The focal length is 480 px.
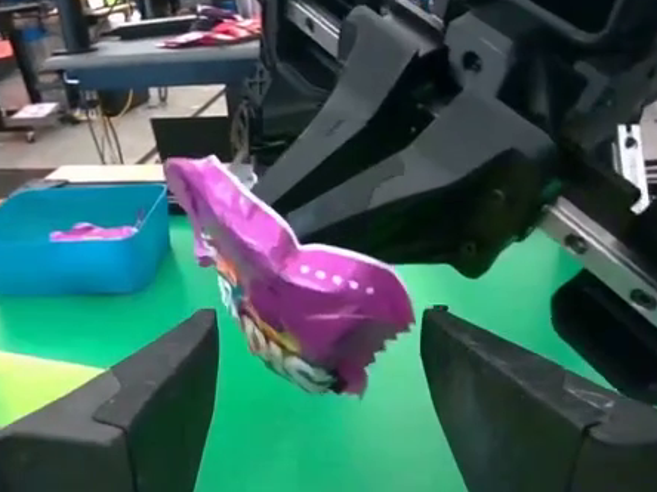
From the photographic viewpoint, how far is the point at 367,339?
9.2 centimetres

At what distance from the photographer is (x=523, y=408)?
7.3 centimetres

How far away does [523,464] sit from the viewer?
0.073 metres

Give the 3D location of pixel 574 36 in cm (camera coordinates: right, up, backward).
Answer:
(6.2, 5.3, -12.7)

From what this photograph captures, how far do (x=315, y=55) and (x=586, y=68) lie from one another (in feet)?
0.343

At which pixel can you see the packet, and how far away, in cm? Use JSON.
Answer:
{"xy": [289, 300], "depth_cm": 9.3}

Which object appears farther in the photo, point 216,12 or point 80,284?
point 216,12

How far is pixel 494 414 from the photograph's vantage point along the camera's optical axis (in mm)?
80

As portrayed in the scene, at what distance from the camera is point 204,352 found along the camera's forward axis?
0.289ft

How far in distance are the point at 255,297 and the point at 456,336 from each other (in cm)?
4.0

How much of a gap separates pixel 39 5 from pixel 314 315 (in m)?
4.518

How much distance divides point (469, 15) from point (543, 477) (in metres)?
0.120

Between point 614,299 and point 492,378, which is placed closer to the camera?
point 492,378

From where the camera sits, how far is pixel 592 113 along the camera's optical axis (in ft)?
0.448

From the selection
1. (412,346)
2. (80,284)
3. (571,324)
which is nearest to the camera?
(571,324)

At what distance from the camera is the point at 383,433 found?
1.034 feet

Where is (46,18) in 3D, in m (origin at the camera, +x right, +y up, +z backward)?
(-2.356, 1.910, -3.748)

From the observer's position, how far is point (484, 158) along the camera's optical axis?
12.2cm
